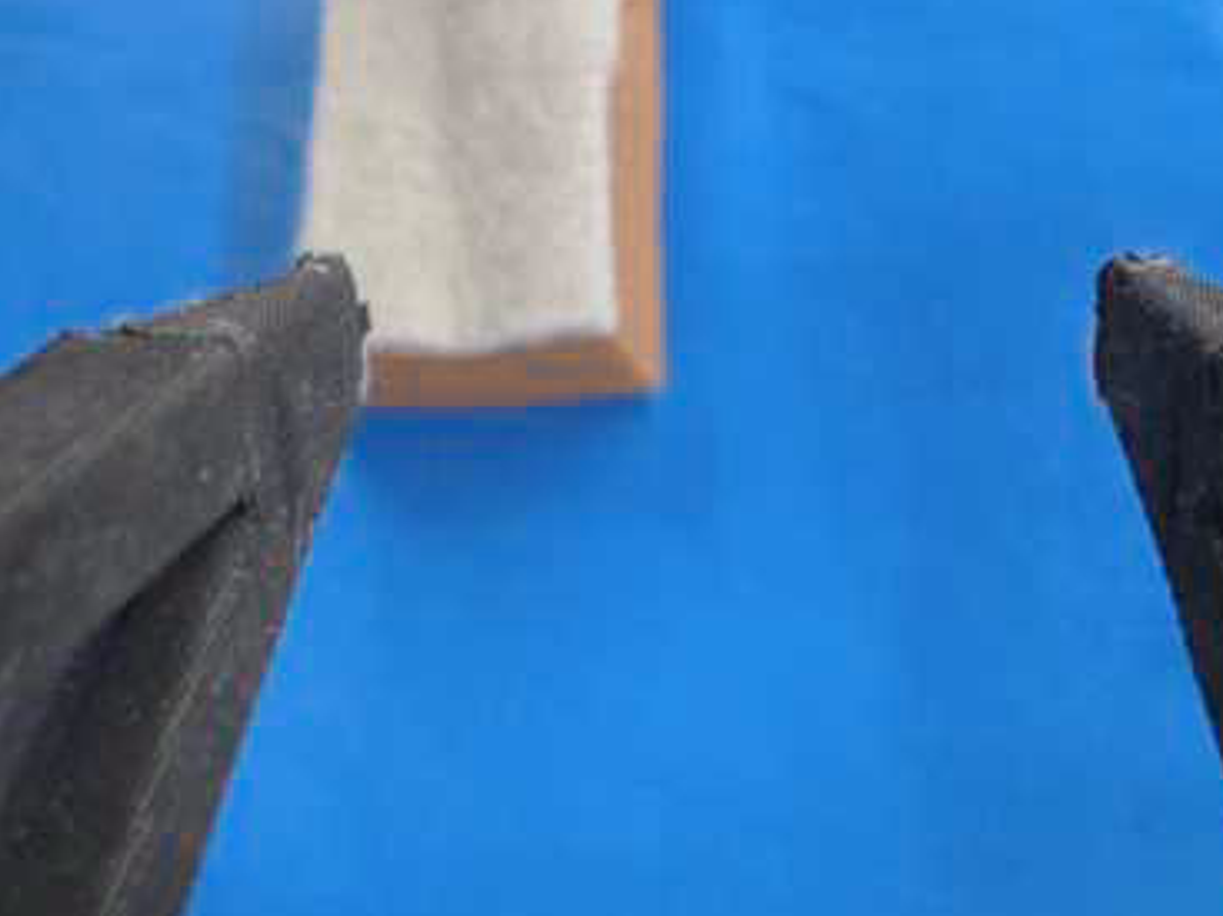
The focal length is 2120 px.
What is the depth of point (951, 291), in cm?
36.1
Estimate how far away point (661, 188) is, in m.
0.376
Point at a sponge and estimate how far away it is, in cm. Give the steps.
Location: (484, 121)
Endpoints: (318, 96), (658, 96)
Apparent size = 658 - 318 = 340 px
Real size ≈ 5.9 cm
Depth = focal length · real size / apparent size = 2120 · 5.9 / 340 = 36.8 cm
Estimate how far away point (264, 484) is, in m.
0.144
